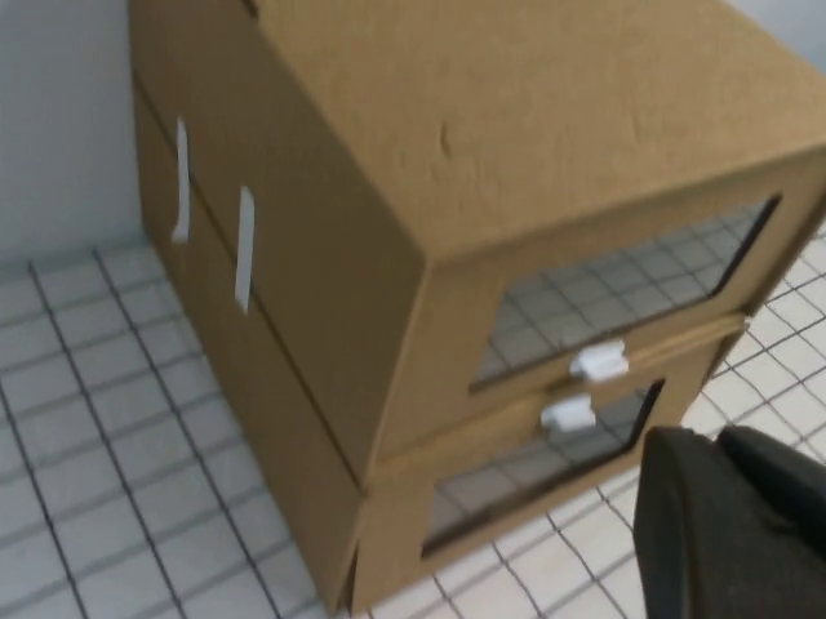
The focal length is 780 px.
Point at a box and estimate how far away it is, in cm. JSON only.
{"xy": [443, 160], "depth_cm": 30.5}
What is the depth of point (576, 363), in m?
0.40
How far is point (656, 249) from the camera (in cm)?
36.1
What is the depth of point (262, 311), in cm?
42.9
